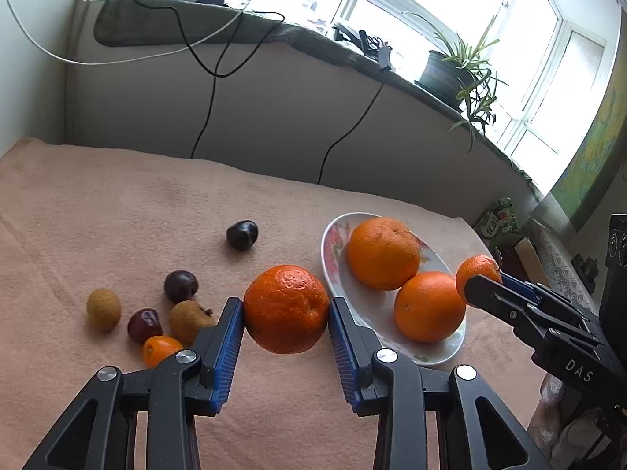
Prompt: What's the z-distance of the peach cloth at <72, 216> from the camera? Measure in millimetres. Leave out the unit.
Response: 188

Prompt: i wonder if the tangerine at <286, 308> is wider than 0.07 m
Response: no

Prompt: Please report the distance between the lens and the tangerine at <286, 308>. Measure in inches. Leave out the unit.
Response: 4

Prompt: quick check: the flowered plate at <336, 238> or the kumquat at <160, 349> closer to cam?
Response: kumquat

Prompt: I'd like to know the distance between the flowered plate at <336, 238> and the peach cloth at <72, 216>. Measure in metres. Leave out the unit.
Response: 0.25

